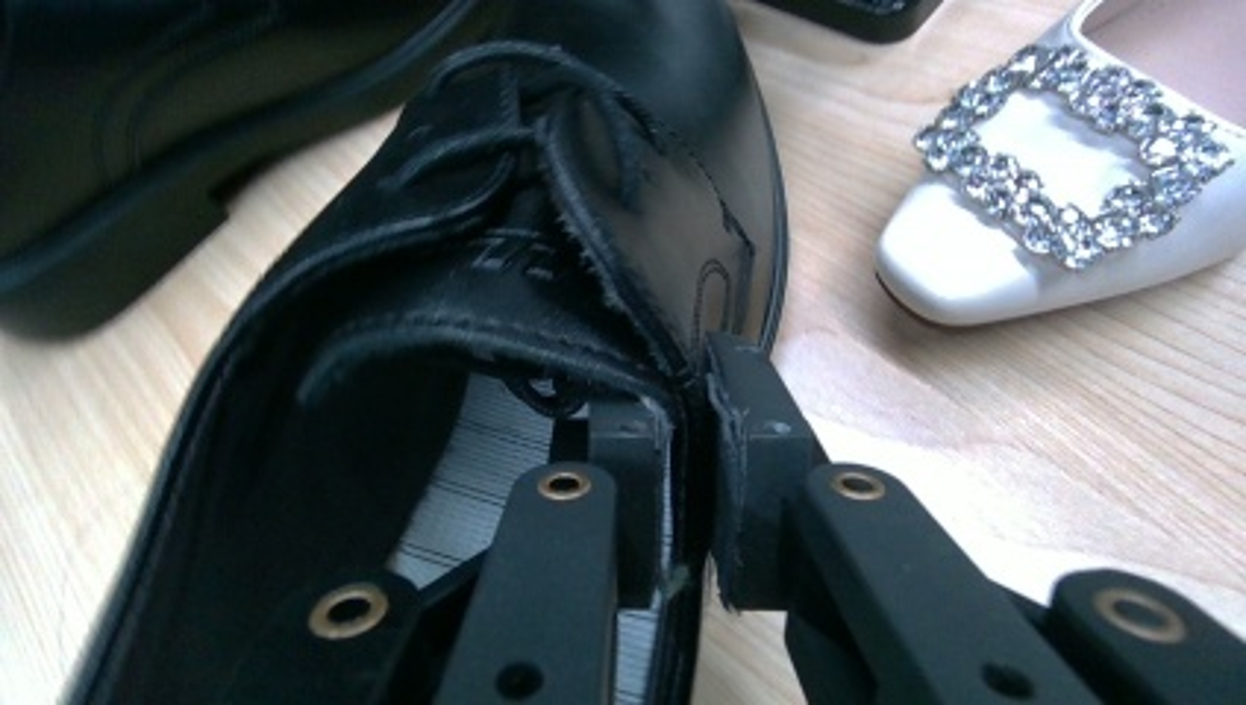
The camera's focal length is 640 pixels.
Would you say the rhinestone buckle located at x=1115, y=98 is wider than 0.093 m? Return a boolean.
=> false
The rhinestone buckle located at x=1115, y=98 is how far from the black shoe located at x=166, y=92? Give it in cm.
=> approximately 27.1 cm
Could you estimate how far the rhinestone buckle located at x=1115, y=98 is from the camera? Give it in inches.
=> approximately 5.6 in
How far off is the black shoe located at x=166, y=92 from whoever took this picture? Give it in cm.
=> approximately 20.9 cm
